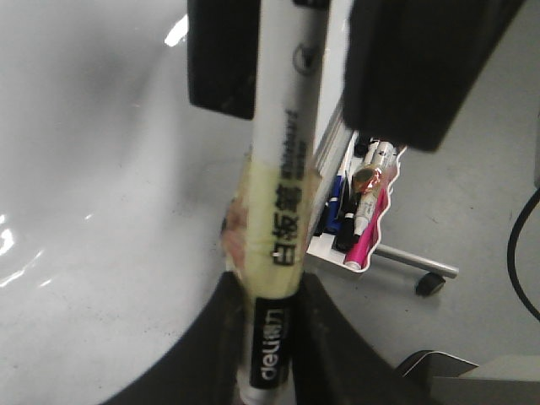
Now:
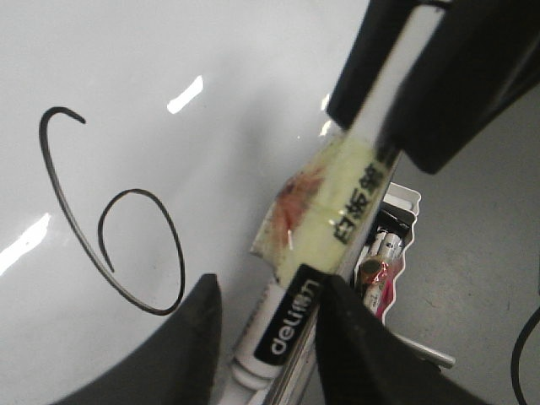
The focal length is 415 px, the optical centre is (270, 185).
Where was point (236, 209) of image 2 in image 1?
hidden
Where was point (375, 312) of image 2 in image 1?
[369, 219]
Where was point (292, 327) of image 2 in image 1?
moved
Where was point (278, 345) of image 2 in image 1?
moved
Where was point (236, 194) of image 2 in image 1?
hidden
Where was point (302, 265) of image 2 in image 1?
moved
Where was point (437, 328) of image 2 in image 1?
[440, 242]
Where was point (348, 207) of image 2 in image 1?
moved
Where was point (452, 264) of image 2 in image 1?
[454, 180]
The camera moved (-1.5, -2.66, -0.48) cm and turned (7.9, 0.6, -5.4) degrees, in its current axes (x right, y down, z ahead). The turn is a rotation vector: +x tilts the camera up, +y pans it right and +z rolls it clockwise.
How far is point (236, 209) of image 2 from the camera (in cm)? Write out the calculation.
Match in image 1: hidden, so can't triangulate
Depth by eye ≈ 20.4 cm
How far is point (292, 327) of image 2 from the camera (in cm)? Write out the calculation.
Match in image 1: it moved, so can't triangulate
Depth by eye ≈ 10.9 cm
